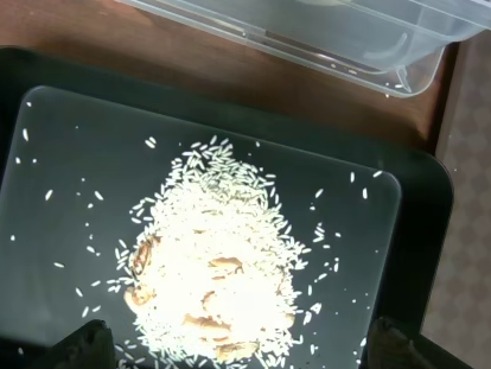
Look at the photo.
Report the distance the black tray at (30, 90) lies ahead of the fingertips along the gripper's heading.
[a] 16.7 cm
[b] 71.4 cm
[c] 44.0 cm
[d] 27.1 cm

a

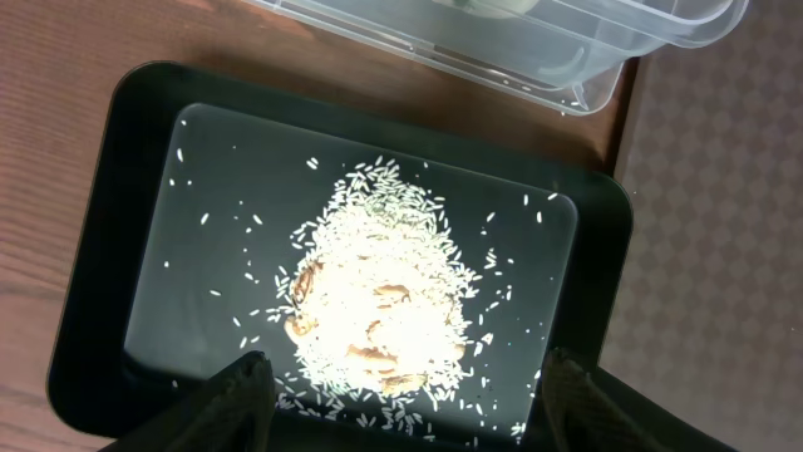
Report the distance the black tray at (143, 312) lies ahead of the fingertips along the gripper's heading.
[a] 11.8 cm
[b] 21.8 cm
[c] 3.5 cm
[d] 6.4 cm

a

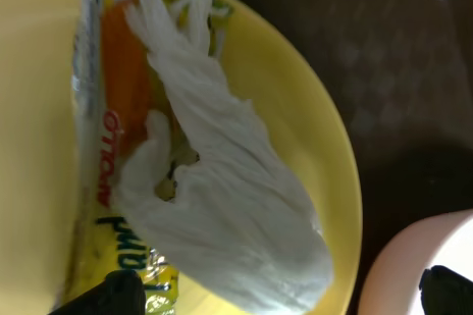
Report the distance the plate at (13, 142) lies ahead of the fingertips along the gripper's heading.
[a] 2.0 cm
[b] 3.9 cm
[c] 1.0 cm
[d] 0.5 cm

b

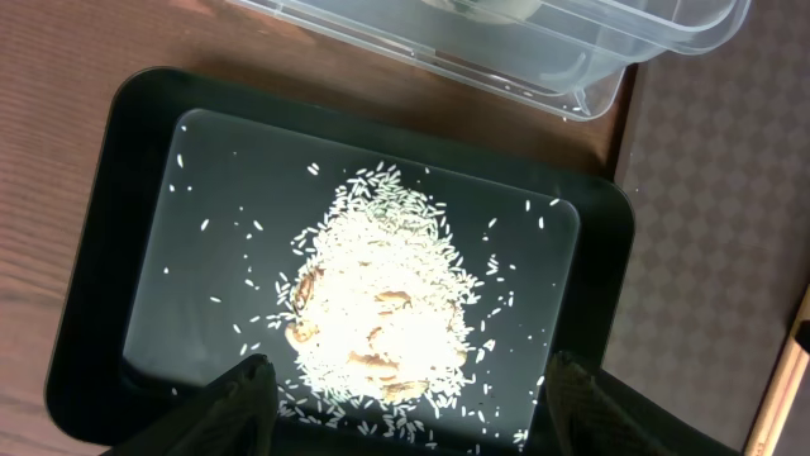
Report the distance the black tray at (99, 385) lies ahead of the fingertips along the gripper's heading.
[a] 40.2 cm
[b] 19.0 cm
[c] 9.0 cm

c

